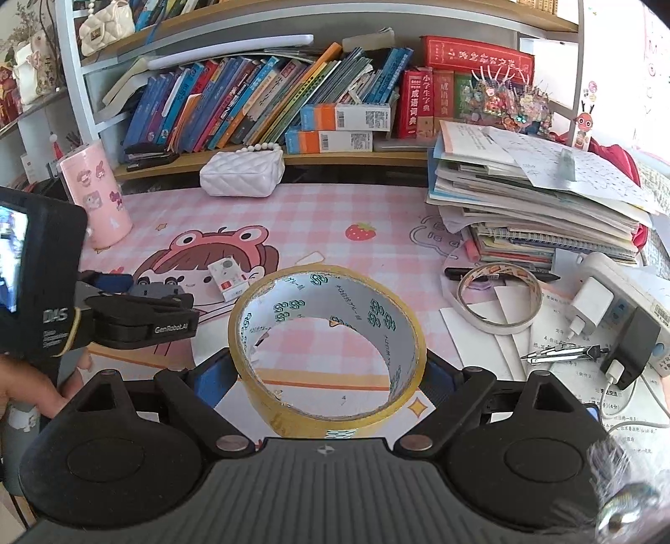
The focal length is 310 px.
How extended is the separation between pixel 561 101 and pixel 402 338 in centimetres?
59.8

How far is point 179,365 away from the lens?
249mm

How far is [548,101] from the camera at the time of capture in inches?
14.72

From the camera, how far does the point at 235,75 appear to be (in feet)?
1.50

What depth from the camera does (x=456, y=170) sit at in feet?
0.95

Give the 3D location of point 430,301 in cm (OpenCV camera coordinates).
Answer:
(10.3, 2.3, 28.8)

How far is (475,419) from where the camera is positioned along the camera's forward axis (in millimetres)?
68

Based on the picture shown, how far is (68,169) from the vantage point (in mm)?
310

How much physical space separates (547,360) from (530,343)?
26 mm

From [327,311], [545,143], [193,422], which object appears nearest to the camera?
[193,422]

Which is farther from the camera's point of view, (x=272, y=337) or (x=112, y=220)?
(x=112, y=220)

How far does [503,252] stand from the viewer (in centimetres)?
31.0

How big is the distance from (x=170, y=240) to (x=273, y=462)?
41.8cm

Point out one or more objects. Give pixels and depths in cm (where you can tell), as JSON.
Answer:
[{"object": "pink checked table mat", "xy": [335, 218], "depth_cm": 41.0}, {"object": "thinner tape ring", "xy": [498, 297]}]

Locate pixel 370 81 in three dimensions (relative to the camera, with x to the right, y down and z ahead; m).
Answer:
(0.079, -0.332, 0.448)

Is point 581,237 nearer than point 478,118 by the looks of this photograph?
Yes

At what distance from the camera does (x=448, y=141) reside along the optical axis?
11.35 inches

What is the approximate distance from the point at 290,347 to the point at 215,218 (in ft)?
0.86
